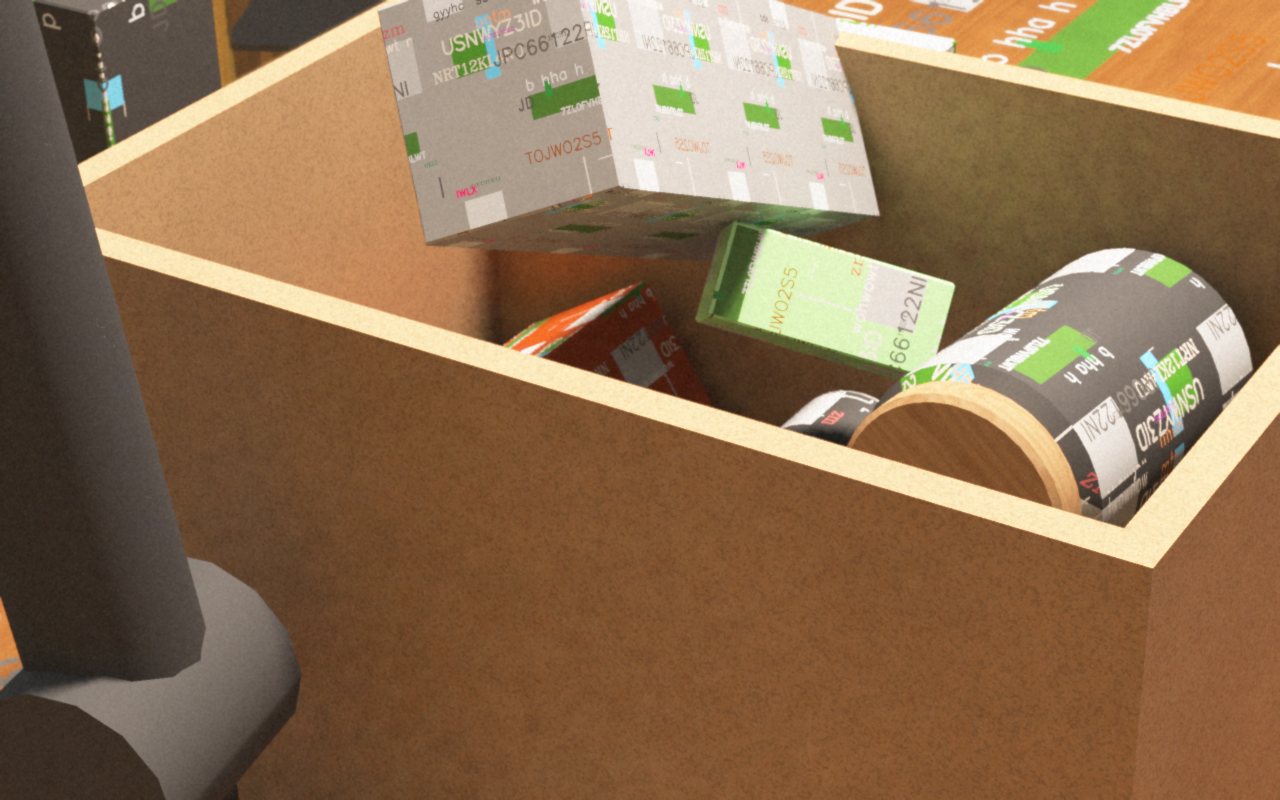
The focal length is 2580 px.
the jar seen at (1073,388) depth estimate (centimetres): 75.8
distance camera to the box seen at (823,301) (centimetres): 81.4
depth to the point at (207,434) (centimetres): 77.2
